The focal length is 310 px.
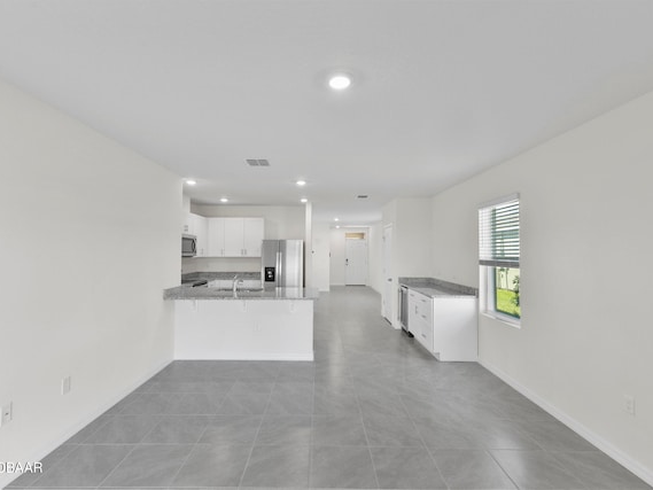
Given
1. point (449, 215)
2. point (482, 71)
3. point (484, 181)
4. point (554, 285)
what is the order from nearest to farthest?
point (482, 71) < point (554, 285) < point (484, 181) < point (449, 215)

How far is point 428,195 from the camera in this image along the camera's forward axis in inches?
229

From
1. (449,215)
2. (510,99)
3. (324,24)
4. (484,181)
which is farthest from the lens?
(449,215)

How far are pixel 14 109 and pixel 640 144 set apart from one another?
4.15 metres

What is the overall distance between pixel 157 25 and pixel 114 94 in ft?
3.03

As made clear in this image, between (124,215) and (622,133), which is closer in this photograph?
(622,133)

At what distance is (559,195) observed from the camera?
285 cm

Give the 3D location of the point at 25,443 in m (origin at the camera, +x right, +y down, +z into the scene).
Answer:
(-2.03, 1.34, 2.05)

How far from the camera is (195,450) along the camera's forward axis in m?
2.29

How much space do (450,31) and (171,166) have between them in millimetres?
3426

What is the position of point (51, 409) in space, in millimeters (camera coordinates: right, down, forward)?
(-2033, 1209, 2240)

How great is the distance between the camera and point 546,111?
2366 mm

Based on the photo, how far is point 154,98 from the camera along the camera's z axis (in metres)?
2.12

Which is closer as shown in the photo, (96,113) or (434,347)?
(96,113)

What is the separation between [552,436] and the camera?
258 cm

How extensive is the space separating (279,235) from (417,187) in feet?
10.8

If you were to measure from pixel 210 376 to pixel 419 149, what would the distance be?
11.4 feet

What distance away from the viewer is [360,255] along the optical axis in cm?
1320

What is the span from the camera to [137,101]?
2.17 m

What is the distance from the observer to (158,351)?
3837 millimetres

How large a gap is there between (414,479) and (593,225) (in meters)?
2.29

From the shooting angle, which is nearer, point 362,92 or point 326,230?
point 362,92

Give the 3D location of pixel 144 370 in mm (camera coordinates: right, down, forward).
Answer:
(-2075, 1419, 3484)
